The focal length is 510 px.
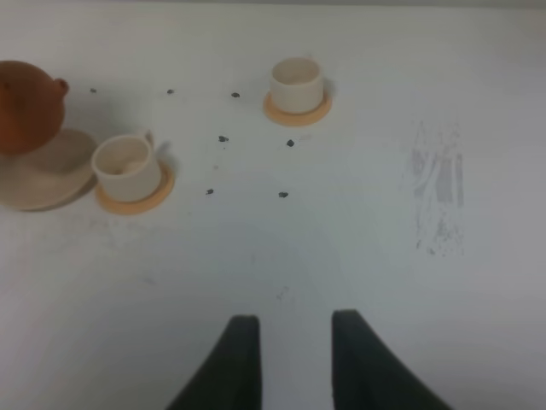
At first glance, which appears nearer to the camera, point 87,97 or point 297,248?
point 297,248

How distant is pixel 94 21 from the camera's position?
25.01 inches

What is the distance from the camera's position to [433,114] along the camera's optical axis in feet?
1.546

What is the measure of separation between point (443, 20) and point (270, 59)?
0.665 feet

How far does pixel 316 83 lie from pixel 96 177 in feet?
0.692

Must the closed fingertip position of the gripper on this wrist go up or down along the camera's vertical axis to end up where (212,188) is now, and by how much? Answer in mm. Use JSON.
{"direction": "up", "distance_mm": 47}

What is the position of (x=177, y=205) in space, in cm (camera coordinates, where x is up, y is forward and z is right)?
(0.2, 41.6, -7.6)

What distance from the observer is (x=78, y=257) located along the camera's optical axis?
0.386 m

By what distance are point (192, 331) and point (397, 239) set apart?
0.160 metres

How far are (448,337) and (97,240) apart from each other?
260 millimetres

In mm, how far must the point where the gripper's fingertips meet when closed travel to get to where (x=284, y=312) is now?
225

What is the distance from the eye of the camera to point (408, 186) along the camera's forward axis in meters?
0.412

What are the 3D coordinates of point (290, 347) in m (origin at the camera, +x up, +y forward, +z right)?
(-0.087, 0.324, 0.012)

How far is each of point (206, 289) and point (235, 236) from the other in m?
0.051

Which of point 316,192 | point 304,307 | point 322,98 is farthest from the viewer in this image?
point 322,98

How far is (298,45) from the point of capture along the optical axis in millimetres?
568

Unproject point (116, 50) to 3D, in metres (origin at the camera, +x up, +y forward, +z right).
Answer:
(0.178, 0.585, -0.175)

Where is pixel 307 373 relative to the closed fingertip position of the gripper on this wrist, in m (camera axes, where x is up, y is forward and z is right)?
(-0.069, 0.192, 0.017)

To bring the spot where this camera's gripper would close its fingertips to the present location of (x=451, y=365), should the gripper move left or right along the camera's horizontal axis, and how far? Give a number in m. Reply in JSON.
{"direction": "right", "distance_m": 0.103}

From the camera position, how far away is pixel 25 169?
44.7 centimetres

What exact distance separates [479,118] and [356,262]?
0.199 m

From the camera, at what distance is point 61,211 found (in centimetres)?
42.0

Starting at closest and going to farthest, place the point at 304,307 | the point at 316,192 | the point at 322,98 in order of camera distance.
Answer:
the point at 304,307
the point at 316,192
the point at 322,98

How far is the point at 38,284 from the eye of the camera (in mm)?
372

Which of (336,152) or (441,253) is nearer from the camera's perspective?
(441,253)

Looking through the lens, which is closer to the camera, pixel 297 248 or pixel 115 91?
pixel 297 248

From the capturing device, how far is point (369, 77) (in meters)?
0.517
